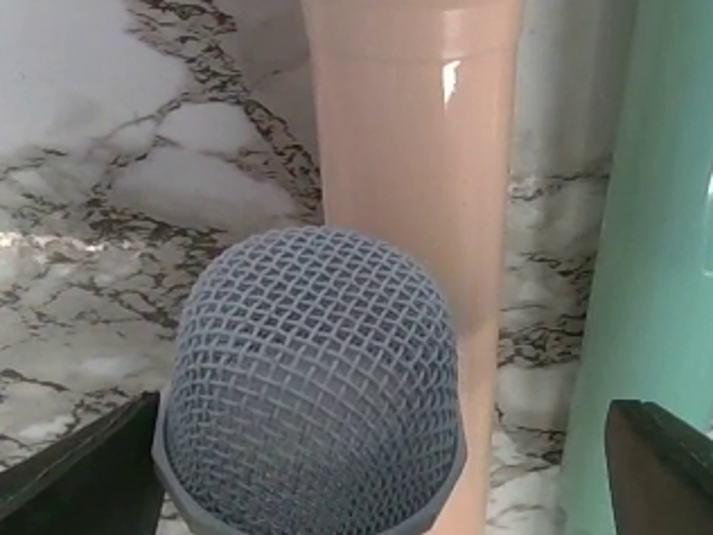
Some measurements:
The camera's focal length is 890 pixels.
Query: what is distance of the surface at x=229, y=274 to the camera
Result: Roughly 13.1 cm from the viewpoint.
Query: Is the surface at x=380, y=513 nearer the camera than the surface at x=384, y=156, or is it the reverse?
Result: The surface at x=380, y=513 sits closer.
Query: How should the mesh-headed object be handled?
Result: Grip it gently and avoid squeezing hard enough to dent the mesh.
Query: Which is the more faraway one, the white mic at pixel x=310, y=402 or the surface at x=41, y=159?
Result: That would be the surface at x=41, y=159.
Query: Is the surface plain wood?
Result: No, it's marble-patterned.
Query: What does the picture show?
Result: A grey mesh microphone head sits between dark gripper fingers, above a peach cylindrical object and beside a green one on a marble-patterned surface.
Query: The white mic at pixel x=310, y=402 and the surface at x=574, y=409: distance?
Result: About 10.4 cm apart.
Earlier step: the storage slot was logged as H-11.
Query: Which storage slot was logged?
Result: Slot H-11.
